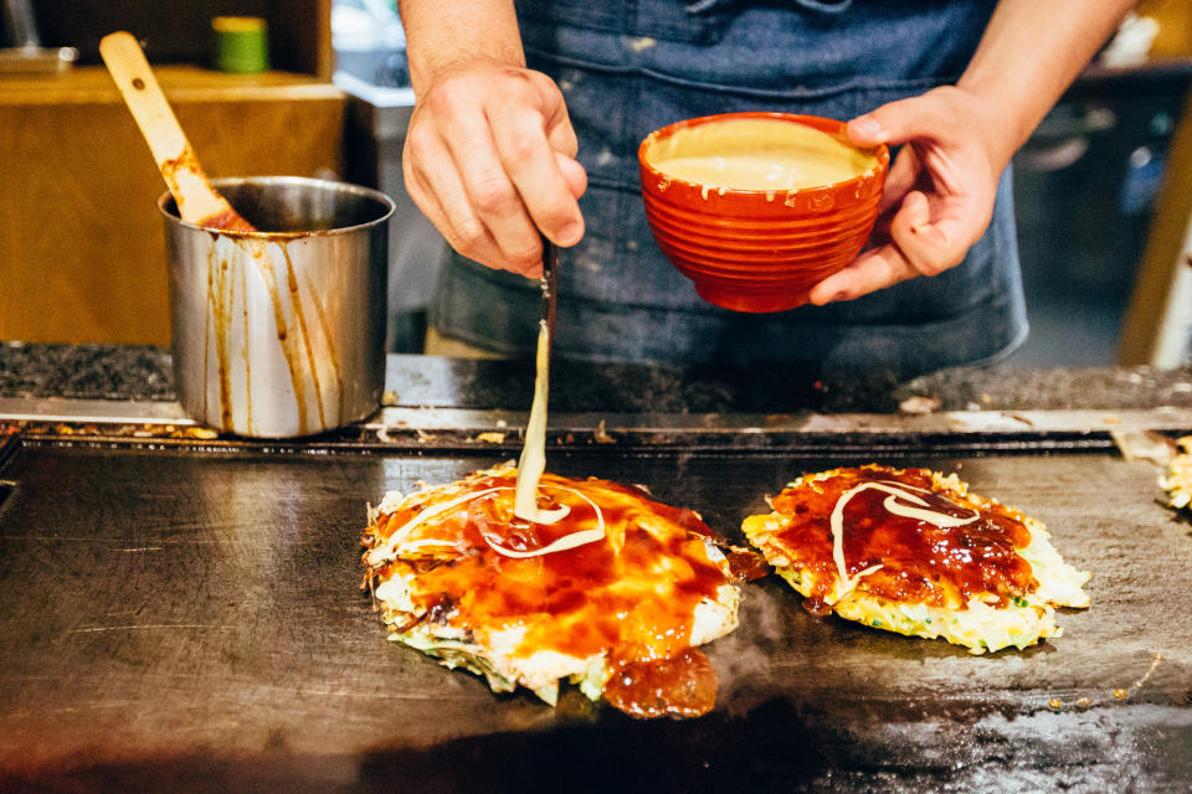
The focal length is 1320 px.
Relative to the camera, the wooden spatula near column 167, row 138 is deeper than the okonomiyaki pancake near column 558, row 589 by 105 mm.
The distance between the lens and the spot at pixel column 460, row 214 is 643 mm.
In camera coordinates, the spot at pixel column 482, row 107 has a depth of 625 mm.
The spot at pixel column 774, row 604 appears at a camera distance of 687 mm.
